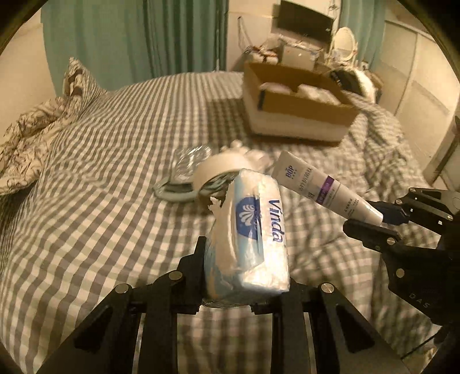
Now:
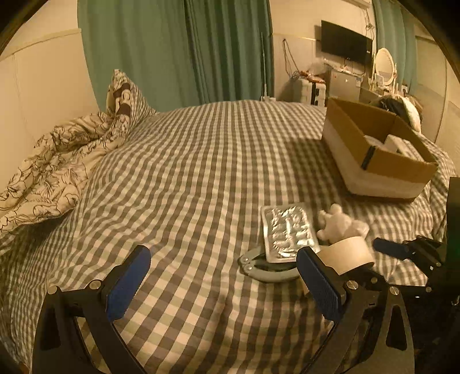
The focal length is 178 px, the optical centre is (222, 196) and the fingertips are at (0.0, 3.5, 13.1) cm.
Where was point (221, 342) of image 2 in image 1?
[128, 239]
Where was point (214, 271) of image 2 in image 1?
[132, 194]
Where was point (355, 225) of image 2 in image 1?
[249, 153]
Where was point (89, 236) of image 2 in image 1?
[49, 182]
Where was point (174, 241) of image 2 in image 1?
[106, 177]
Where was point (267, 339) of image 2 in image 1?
[170, 245]
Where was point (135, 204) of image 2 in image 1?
[83, 159]
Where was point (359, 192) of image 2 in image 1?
[263, 132]
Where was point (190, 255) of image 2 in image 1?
[116, 184]
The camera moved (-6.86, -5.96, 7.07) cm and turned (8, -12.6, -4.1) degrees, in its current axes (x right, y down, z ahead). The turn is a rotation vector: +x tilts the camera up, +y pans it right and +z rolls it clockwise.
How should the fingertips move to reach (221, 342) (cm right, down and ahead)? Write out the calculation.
In image 1: (128, 239)
Lens distortion: too large to triangulate
Estimated depth ≈ 11.5 cm
Right of the camera ≈ -0.1 cm
Down from the camera ≈ 12.5 cm
From the fingertips = (right, down, depth) - fingertips = (-0.1, 12.5, 11.5) - (0.0, 3.5, 13.1) = (-0.1, 9.0, -1.6) cm
Between the fingers? no
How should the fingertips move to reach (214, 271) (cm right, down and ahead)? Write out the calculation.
In image 1: (132, 194)
Lens distortion: too large to triangulate
Estimated depth ≈ 18.4 cm
Right of the camera ≈ -1.0 cm
Down from the camera ≈ 8.2 cm
From the fingertips = (right, down, depth) - fingertips = (-1.0, 8.2, 18.4) - (0.0, 3.5, 13.1) = (-1.0, 4.7, 5.3) cm
Between the fingers? no
